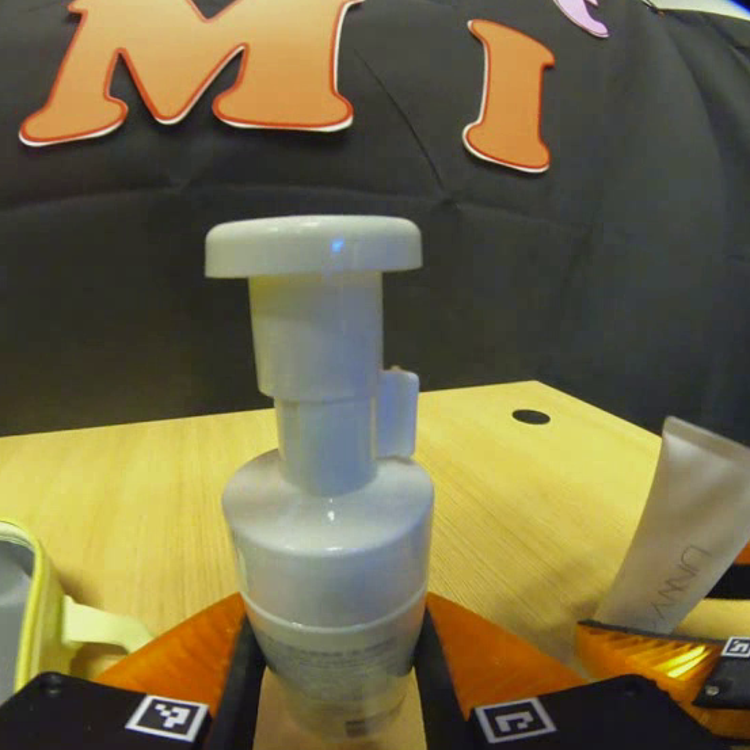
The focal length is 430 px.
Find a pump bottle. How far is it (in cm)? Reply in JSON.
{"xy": [327, 555], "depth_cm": 8.1}
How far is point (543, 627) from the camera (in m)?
0.225
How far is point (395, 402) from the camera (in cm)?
10.2
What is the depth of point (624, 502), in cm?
34.9
